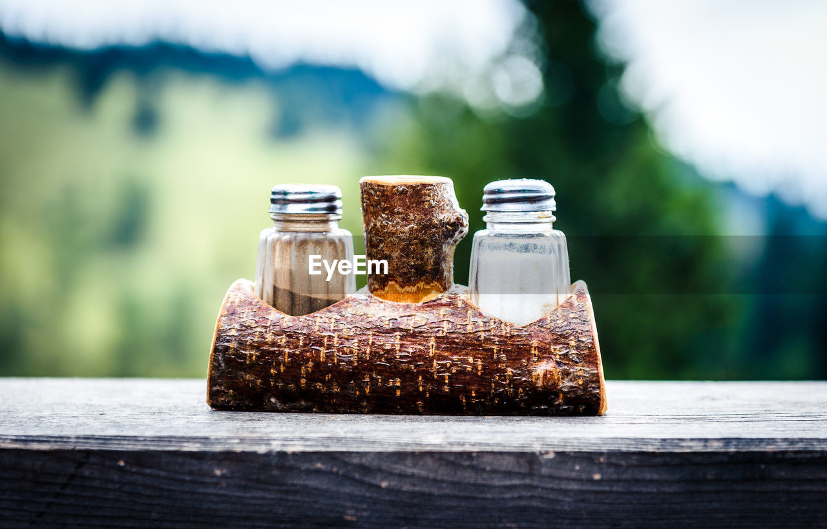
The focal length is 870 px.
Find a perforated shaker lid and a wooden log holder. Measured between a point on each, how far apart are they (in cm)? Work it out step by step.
Perforated shaker lid: pixel (519, 196), depth ≈ 38.5 cm
Wooden log holder: pixel (403, 359), depth ≈ 37.4 cm
Offset across the image ≈ 8.7 cm
Depth offset = 38.5 − 37.4 = 1.1 cm
Distance = √(offset across the image² + depth offset²) = √(8.7² + 1.1²) = 8.8 cm
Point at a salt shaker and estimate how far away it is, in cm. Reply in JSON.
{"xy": [519, 253], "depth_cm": 38.6}
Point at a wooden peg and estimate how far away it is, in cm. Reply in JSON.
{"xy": [412, 234], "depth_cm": 39.1}
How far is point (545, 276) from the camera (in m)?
0.388
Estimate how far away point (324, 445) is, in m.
0.330
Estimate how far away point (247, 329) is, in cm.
38.2
